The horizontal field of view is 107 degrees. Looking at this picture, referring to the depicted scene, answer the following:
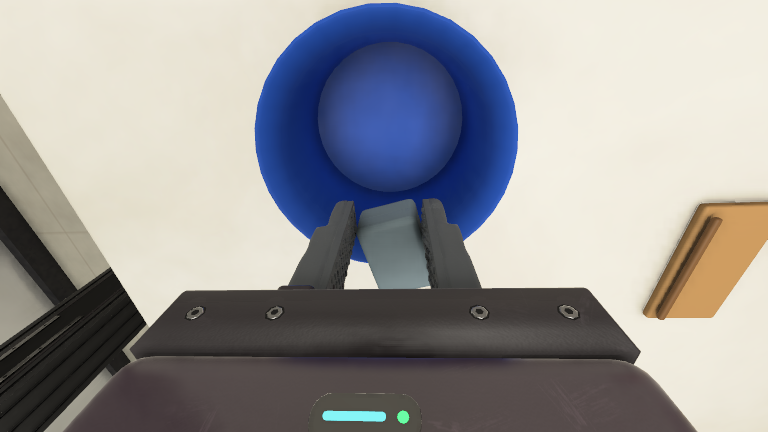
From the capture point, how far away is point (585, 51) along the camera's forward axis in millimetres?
266

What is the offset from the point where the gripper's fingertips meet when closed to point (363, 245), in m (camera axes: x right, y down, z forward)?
(-0.014, 0.017, -0.005)

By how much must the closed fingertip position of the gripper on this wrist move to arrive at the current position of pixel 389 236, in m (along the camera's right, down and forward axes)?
(0.000, 0.012, -0.009)

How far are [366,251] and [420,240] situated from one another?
0.031m

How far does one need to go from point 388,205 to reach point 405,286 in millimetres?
50

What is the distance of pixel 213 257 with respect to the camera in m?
0.403

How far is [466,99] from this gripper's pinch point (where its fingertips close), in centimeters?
15.4

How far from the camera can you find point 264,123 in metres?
0.185

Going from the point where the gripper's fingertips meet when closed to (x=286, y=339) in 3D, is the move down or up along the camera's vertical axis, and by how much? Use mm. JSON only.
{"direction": "down", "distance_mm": 28}

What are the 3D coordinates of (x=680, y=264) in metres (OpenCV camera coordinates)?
(0.376, 0.061, 0.360)

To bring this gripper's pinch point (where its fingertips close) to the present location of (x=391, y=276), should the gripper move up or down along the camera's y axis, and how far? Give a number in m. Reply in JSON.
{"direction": "down", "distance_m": 0.036}

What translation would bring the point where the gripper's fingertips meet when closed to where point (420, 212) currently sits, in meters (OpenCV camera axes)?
(0.033, -0.003, 0.111)

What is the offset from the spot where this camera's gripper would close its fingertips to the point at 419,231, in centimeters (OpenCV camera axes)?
(1.7, 0.9, -0.9)

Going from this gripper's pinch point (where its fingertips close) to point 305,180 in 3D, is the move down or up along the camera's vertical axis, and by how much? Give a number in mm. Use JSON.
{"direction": "up", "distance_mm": 30}

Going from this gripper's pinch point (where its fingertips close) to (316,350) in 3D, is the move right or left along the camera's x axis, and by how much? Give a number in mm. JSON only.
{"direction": "left", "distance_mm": 17}

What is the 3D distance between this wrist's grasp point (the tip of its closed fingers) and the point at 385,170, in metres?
0.168

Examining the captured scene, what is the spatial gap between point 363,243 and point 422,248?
0.108 ft

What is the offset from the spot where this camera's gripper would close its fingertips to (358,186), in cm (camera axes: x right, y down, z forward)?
(-3.2, -3.4, 16.5)

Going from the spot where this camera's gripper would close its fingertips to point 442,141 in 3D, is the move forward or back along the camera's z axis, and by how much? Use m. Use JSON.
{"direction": "forward", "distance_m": 0.142}

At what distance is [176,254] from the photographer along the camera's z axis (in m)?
0.404
